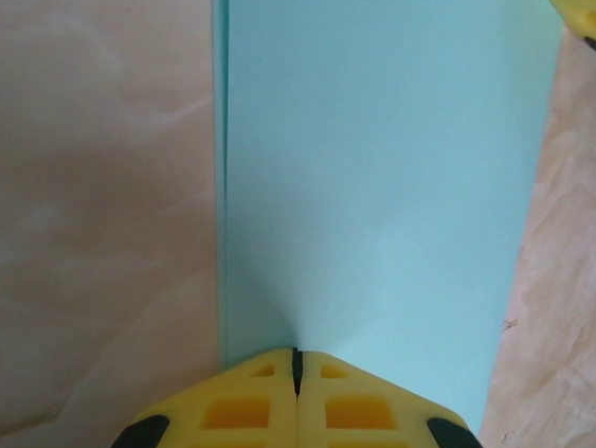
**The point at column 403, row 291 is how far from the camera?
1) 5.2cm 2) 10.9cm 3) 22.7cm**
2

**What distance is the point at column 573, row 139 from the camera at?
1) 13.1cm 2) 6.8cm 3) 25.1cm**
1

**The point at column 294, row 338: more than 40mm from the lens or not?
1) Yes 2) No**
1

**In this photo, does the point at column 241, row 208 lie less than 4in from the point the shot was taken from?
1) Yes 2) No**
1

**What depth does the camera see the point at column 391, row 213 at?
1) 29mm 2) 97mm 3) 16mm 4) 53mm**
2

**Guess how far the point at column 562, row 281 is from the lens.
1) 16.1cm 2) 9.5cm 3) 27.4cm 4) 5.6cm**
1

